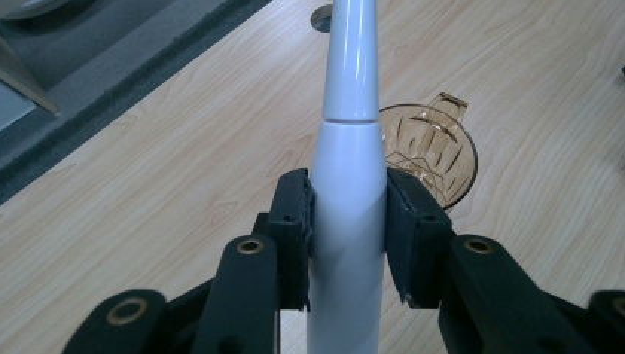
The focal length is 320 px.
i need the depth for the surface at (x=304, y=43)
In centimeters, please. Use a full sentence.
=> The surface at (x=304, y=43) sits 38.1 centimeters from the camera.
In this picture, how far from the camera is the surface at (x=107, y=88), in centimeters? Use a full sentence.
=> Relative to the camera, the surface at (x=107, y=88) sits at a depth of 116.0 centimeters.
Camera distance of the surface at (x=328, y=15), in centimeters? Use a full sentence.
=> The surface at (x=328, y=15) sits 40.5 centimeters from the camera.
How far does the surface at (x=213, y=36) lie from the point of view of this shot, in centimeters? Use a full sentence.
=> In camera coordinates, the surface at (x=213, y=36) has a depth of 121.7 centimeters.
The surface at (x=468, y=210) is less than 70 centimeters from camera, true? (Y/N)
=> Y
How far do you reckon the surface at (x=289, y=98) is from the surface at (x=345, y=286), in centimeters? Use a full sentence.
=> Going straight from the surface at (x=289, y=98) to the surface at (x=345, y=286) covers 28.4 centimeters.
